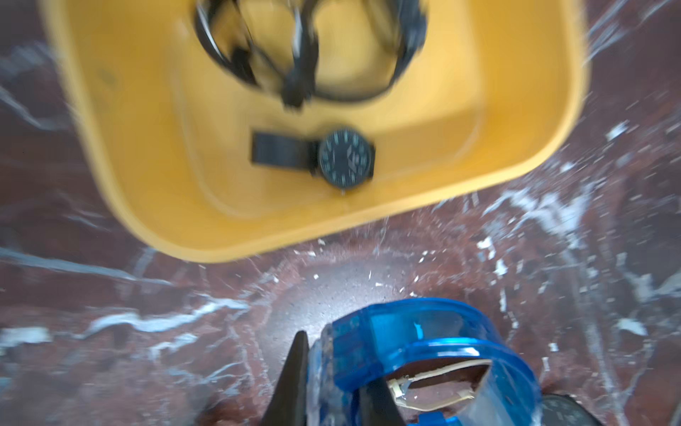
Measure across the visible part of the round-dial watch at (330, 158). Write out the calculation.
True span ≈ 8.4 cm
Opposite edges: (251, 158), (374, 158)
Apparent span = 374 - 251 = 123 px
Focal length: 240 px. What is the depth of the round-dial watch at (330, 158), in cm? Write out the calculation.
Distance from the camera = focal length · true span / apparent span = 240 · 8.4 / 123 = 16.4 cm
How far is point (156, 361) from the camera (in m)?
0.182
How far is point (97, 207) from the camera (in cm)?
17.3
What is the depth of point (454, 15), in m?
0.175
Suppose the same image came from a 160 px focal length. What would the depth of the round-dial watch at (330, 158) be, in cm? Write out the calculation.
Distance from the camera = focal length · true span / apparent span = 160 · 8.4 / 123 = 10.9 cm
